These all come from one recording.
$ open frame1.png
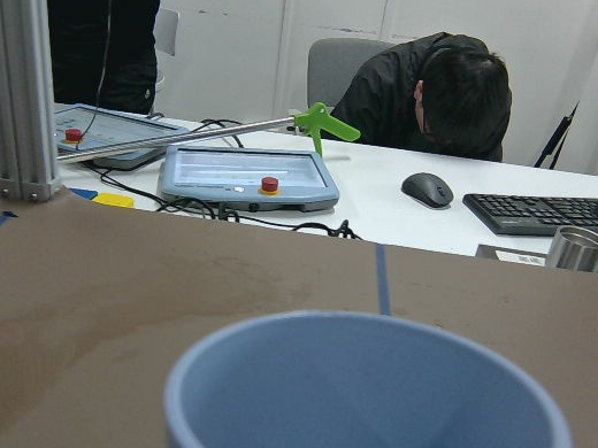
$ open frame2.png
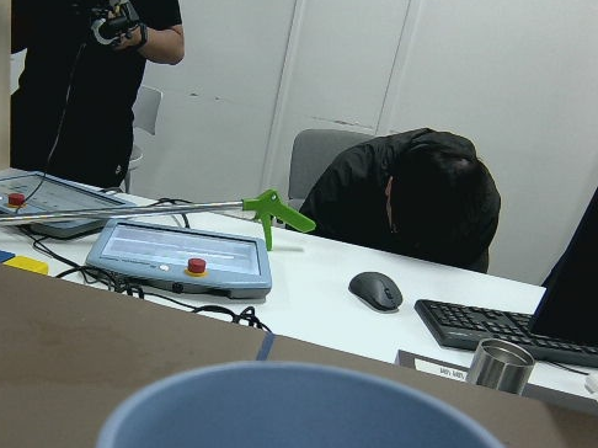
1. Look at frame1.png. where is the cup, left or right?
right
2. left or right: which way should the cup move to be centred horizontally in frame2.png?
left
